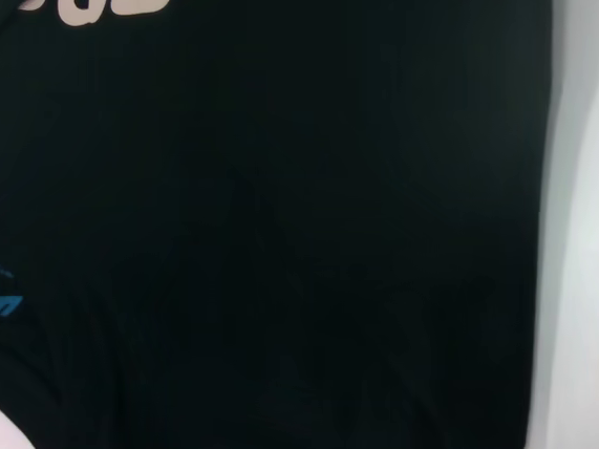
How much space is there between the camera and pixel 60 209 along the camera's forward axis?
0.30 metres

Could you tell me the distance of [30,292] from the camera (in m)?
0.30

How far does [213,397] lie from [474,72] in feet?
0.51

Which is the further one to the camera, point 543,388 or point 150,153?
point 150,153

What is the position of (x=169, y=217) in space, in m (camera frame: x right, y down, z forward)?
(-0.054, -0.003, 0.268)

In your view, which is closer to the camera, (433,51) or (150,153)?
(433,51)

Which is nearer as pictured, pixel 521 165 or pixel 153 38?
pixel 521 165

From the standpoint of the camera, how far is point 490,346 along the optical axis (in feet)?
0.66

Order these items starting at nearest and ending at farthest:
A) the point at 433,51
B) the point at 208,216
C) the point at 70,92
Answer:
the point at 433,51 < the point at 208,216 < the point at 70,92

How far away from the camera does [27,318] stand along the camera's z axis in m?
0.30

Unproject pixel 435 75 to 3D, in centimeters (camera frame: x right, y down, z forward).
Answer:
(4.7, -5.2, 21.9)

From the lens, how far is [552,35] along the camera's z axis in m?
0.20

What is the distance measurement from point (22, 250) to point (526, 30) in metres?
0.24

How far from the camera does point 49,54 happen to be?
31.2cm

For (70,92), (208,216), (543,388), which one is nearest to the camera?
(543,388)

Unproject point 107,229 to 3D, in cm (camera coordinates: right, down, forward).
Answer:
(-8.4, 0.2, 28.4)

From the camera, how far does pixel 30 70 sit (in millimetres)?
317

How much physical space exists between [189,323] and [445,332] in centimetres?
10.5

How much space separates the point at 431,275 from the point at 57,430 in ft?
0.60

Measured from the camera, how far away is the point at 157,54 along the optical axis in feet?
0.92

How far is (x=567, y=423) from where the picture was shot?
18.9cm

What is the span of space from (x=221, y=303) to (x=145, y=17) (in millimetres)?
133

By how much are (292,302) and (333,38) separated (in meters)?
0.10
